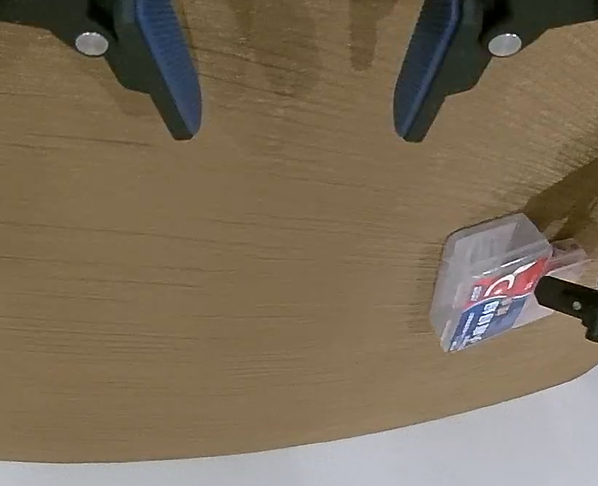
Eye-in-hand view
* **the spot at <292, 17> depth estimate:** 14.7 centimetres
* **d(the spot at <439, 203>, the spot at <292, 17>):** 13.2 centimetres
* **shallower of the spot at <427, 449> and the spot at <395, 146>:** the spot at <395, 146>
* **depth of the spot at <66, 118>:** 14.9 centimetres
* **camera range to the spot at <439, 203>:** 23.5 centimetres
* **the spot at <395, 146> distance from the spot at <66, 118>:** 14.2 centimetres
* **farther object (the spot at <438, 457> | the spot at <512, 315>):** the spot at <438, 457>
